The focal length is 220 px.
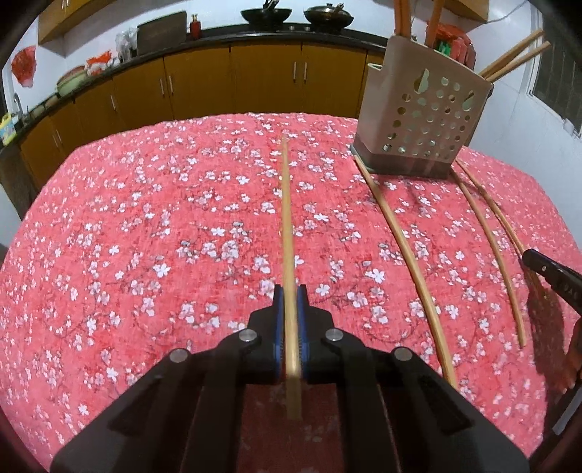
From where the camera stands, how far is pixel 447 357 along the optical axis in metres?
0.101

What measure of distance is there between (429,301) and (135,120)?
5.246 ft

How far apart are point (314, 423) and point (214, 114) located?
1414 mm

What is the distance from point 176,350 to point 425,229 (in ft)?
0.644

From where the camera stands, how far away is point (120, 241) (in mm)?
146

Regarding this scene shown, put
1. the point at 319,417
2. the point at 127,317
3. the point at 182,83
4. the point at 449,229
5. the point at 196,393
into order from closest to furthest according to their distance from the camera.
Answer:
the point at 196,393 < the point at 319,417 < the point at 127,317 < the point at 449,229 < the point at 182,83

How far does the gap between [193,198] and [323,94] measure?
4.150ft

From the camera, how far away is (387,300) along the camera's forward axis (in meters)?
0.130

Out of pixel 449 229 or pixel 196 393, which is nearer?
pixel 196 393

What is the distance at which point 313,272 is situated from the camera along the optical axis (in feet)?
0.465

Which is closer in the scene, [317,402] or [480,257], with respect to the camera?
[317,402]

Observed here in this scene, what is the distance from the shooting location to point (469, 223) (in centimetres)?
18.1

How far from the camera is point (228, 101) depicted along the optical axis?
108.5cm

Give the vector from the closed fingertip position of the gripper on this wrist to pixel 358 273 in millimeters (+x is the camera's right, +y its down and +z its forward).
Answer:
(45, -11, 12)

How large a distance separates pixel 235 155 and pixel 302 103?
117.3cm

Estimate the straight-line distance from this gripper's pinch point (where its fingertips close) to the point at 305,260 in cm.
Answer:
2.8

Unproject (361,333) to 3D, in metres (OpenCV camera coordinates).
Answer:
(0.041, 0.056, 0.117)

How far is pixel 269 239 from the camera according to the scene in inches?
6.12

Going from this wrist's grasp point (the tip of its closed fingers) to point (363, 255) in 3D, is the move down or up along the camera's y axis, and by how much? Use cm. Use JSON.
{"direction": "up", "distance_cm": 2.2}

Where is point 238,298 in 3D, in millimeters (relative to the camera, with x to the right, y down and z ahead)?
(-31, 36, 128)

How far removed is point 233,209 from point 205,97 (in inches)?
48.93

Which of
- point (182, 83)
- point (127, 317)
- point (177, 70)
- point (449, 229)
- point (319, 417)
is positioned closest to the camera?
point (319, 417)

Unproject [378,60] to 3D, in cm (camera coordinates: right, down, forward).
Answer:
(51.4, -103.2, 92.7)

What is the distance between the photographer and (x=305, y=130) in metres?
0.262

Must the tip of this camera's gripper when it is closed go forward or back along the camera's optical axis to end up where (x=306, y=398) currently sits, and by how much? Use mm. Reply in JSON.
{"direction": "back", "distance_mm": 37}

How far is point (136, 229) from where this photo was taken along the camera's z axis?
0.506 feet

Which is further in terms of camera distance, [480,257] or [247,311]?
[480,257]
